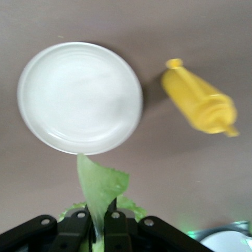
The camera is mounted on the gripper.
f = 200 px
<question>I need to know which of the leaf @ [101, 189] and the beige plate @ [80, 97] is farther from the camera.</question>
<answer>The beige plate</answer>
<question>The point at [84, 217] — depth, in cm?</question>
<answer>11.4 cm</answer>
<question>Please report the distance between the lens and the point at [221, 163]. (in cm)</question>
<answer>45.7 cm</answer>
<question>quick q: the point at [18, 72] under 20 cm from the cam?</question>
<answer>Nope</answer>
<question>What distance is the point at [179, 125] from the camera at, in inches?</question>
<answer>15.7 in</answer>
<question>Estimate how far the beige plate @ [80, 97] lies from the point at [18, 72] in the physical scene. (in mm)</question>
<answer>104 mm</answer>
